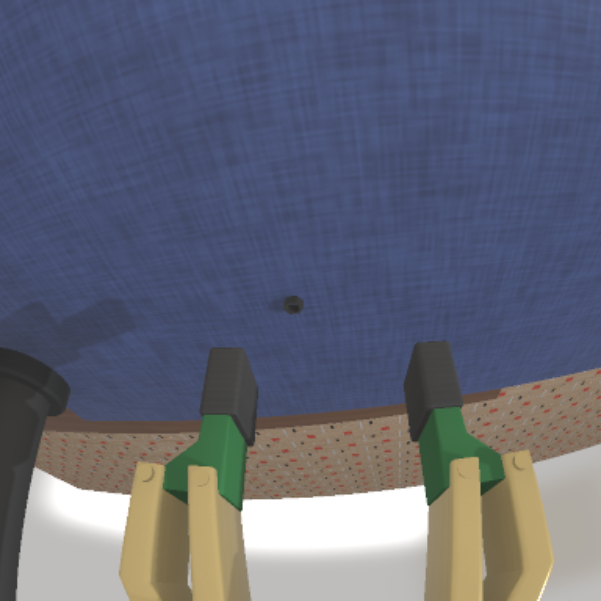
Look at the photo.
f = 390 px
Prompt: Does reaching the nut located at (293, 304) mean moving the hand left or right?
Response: Left

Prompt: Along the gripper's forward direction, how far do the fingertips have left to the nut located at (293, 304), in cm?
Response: 7.4 centimeters

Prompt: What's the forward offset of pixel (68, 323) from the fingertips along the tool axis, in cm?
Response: 7.6 centimeters

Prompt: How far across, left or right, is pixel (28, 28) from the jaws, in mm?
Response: 111 millimeters to the left

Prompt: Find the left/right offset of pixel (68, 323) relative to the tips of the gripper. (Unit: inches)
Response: 6.9 inches to the left

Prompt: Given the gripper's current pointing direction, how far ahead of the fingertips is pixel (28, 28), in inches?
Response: 3.0 inches

